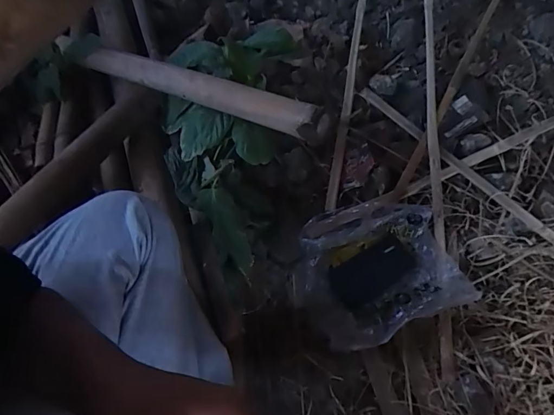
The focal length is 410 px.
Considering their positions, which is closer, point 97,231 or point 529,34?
point 97,231

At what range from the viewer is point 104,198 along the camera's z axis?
1.883 ft

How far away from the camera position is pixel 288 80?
3.507 feet

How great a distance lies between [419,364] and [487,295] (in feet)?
0.664

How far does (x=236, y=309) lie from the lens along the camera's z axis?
0.651 meters

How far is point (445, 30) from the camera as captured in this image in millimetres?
1097

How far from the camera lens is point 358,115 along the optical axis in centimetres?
96.1

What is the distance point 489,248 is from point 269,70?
63.9 centimetres

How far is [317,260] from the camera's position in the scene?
2.565ft

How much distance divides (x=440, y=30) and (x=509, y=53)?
0.185 metres

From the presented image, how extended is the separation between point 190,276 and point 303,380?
0.262 metres

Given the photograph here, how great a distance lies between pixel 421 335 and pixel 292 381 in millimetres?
239

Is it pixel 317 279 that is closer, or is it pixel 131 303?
pixel 131 303

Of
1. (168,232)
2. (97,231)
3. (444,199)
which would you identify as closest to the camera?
(97,231)

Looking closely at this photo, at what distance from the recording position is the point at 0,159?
747 millimetres

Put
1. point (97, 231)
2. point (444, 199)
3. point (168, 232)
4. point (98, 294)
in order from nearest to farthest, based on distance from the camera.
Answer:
point (98, 294) < point (97, 231) < point (168, 232) < point (444, 199)

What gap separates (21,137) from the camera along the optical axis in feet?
3.030

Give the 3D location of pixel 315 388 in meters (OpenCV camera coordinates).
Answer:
(0.065, 0.307, 0.696)

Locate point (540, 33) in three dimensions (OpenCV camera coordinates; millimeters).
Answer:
(692, -457, 1077)

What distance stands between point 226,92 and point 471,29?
80.0cm

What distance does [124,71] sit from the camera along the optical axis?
2.633 feet

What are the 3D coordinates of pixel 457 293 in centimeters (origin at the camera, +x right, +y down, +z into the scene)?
(31.7, 15.1, 72.1)
